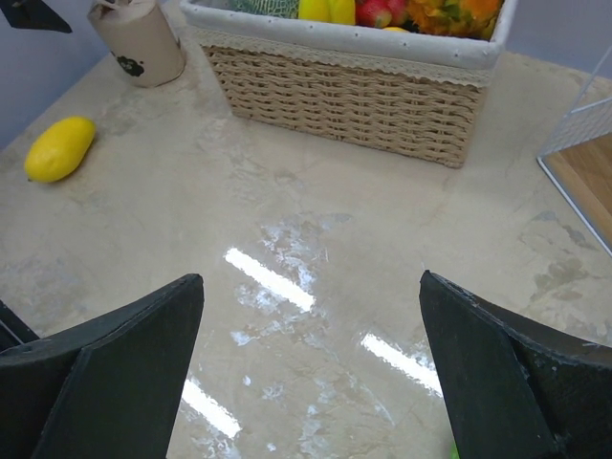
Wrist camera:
**quick q: the spot at pixel [96, 429] farther from cam than the spot at pixel [382, 375]?**
No

**Give the depth of the spot at pixel [529, 432] relative to the camera. I need it in mm. Digits only.**
75

**Checking: how far is the spot at pixel [538, 296] from my camera right now? I need it in mm. Digits only.**
404

**Under 400 millimeters from the camera, the spot at pixel [593, 54]?**
No

**Farther one, the spot at pixel [160, 120] or the spot at pixel [123, 386]?**
spot at pixel [160, 120]

